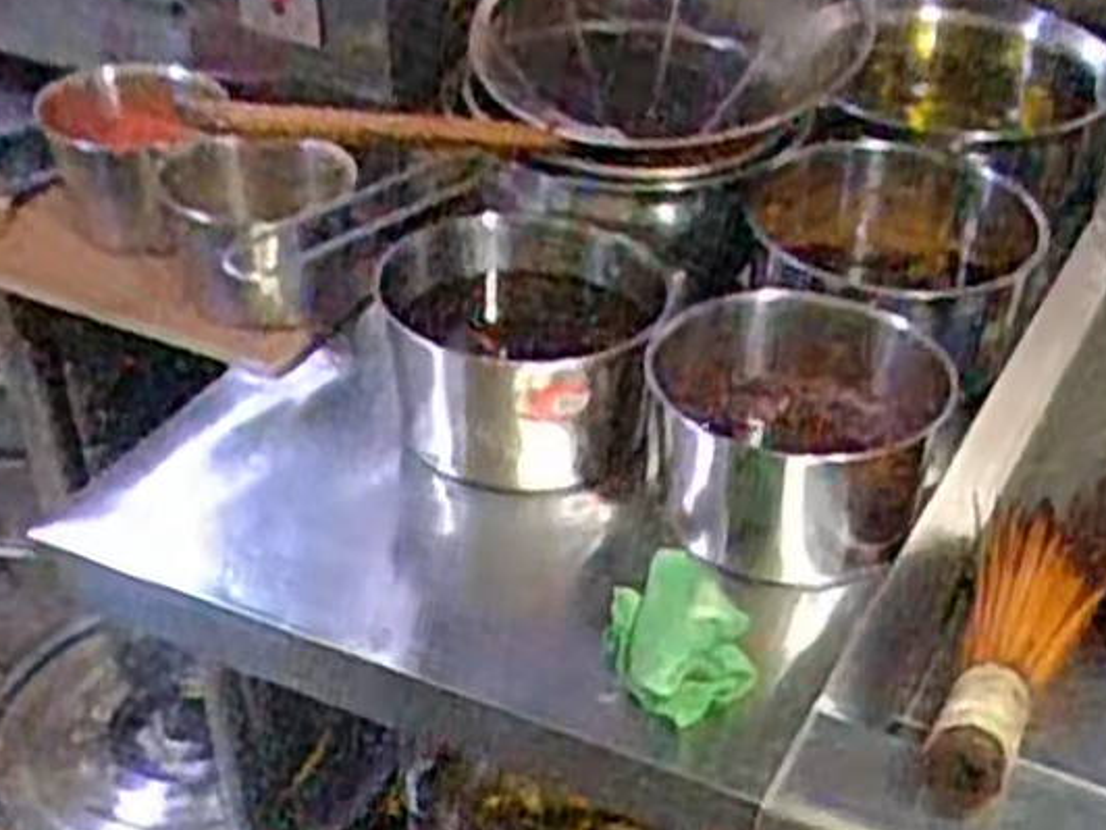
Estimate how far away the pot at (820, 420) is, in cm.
104.2
